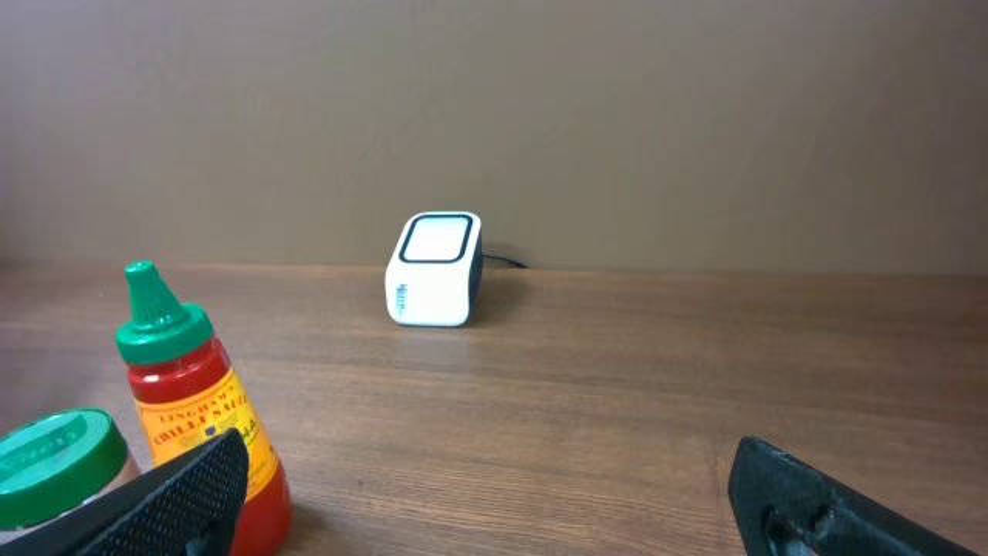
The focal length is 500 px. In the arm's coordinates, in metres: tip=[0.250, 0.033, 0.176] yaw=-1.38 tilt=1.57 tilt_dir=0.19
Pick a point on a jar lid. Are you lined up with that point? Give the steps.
Jar lid: at (64, 454)
Spot straight below the gripper: below the image
Gap right in the image ≈ -0.233 m
Gap up in the image ≈ 0.127 m
Image right, in the arm's axes = (cos(yaw), sin(yaw)) = (cos(-1.38), sin(-1.38)) = (0.190, -0.982)
Image up, in the arm's axes = (-sin(yaw), cos(yaw)) = (0.982, 0.190)
Move = gap right · image right + gap up · image up = -0.233 · (0.190, -0.982) + 0.127 · (0.982, 0.190) = (0.080, 0.253) m
New position = tip + move = (0.250, 0.033) + (0.080, 0.253) = (0.330, 0.286) m
Distance to move = √(0.080² + 0.253²) = 0.265 m
Lined up (within 0.02 m)? 0.265 ≥ 0.02, so no
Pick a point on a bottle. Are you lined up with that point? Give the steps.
Bottle: at (193, 402)
Spot straight below the gripper: below the image
Gap right in the image ≈ -0.151 m
Gap up in the image ≈ 0.122 m
Image right, in the arm's axes = (cos(yaw), sin(yaw)) = (cos(-1.38), sin(-1.38)) = (0.190, -0.982)
Image up, in the arm's axes = (-sin(yaw), cos(yaw)) = (0.982, 0.190)
Move = gap right · image right + gap up · image up = -0.151 · (0.190, -0.982) + 0.122 · (0.982, 0.190) = (0.091, 0.171) m
New position = tip + move = (0.250, 0.033) + (0.091, 0.171) = (0.341, 0.204) m
Distance to move = √(0.091² + 0.171²) = 0.194 m
Lined up (within 0.02 m)? 0.194 ≥ 0.02, so no
